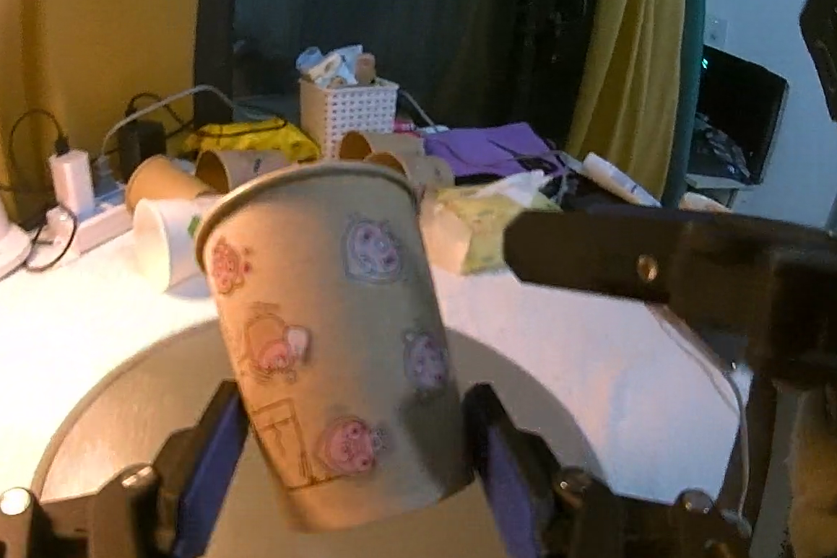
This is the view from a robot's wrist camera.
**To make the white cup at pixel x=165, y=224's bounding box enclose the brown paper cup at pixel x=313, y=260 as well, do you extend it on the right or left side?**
right

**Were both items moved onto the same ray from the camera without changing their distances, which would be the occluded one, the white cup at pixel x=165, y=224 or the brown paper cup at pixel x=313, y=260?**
the white cup

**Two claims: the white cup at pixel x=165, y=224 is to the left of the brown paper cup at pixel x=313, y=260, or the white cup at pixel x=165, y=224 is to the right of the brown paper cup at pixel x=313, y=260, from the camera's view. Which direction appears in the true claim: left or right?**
left

